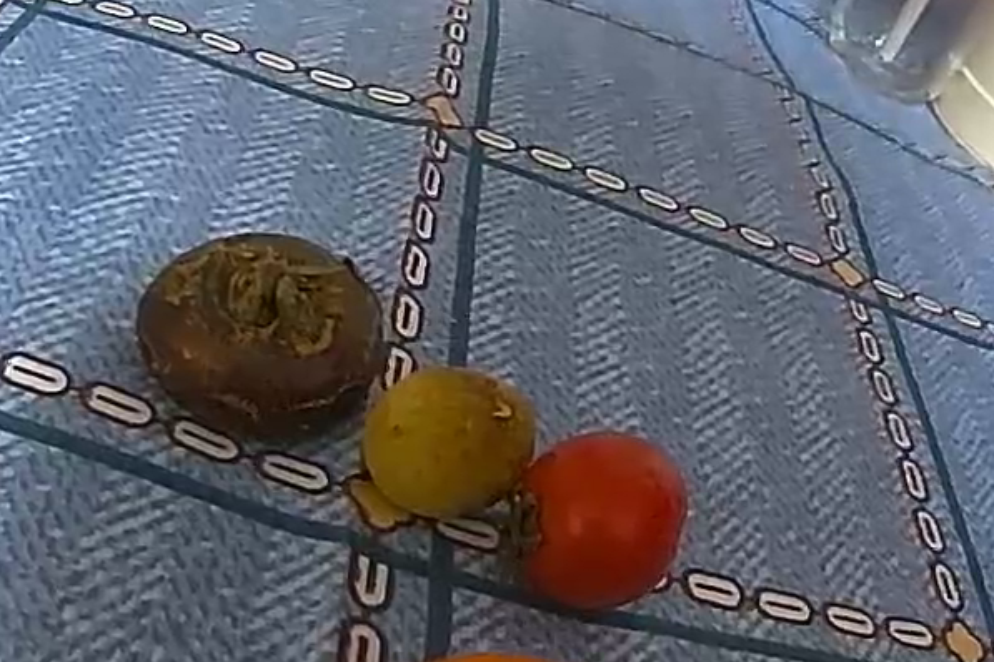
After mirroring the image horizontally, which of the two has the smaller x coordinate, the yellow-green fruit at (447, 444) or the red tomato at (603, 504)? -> the red tomato
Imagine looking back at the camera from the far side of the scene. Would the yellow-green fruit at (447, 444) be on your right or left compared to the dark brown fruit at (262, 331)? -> left
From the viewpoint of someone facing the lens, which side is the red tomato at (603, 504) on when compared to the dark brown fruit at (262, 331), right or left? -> left
